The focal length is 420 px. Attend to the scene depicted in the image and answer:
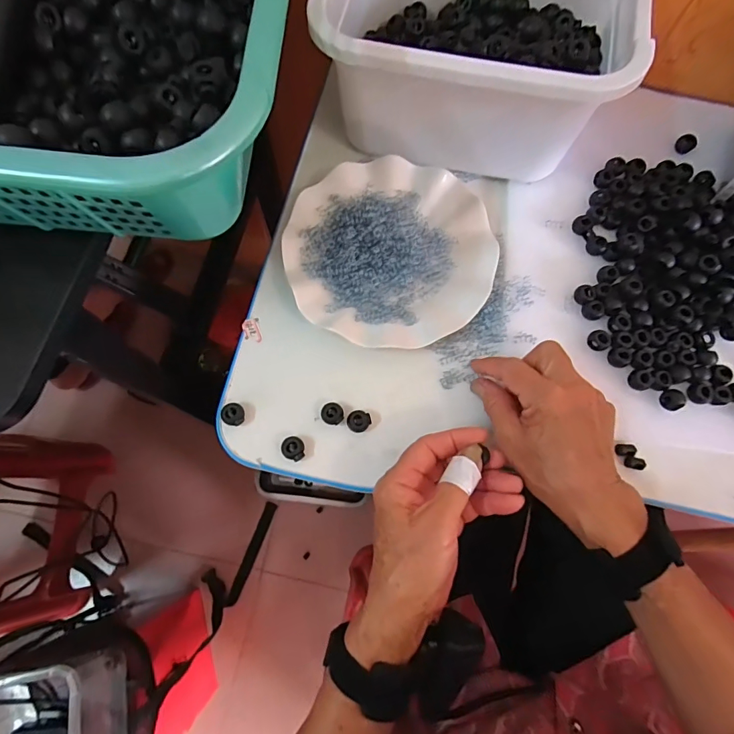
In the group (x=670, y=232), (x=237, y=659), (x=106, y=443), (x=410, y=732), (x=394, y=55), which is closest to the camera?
(x=394, y=55)

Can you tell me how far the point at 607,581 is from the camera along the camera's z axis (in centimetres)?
41.6

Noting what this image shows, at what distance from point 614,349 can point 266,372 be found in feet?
0.98

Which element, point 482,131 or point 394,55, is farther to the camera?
point 482,131

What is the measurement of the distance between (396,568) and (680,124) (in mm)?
515

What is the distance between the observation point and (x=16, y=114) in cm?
22.9

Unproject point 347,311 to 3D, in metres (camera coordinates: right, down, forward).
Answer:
(-0.016, -0.047, 0.361)

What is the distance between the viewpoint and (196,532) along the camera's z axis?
2.966 ft

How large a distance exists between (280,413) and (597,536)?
0.24m

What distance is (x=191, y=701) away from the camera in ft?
2.44

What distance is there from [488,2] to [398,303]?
29.0 centimetres

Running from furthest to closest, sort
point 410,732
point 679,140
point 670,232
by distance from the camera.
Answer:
point 679,140 > point 670,232 > point 410,732

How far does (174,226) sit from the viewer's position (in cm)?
25.2

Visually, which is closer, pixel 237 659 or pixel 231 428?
pixel 231 428

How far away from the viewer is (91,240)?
281 mm

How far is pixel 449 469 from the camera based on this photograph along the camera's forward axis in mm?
299

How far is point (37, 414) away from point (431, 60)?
3.590 ft

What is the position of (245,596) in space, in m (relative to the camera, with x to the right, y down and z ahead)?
(-0.254, 0.480, 0.885)

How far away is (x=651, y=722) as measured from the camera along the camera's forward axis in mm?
363

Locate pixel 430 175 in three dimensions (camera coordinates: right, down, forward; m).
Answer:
(0.059, -0.180, 0.398)

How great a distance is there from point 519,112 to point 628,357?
0.22 meters

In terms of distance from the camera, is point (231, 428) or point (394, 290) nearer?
point (231, 428)

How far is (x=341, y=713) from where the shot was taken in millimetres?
263
